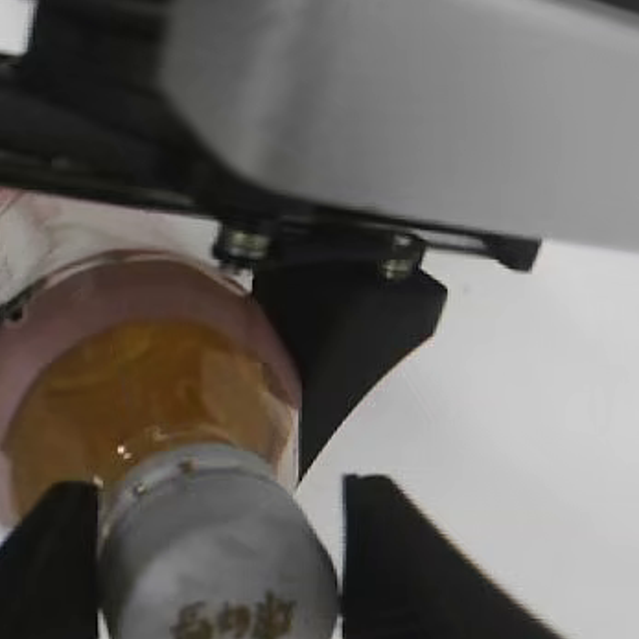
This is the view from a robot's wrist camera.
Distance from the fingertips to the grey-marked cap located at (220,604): 0.019 metres.
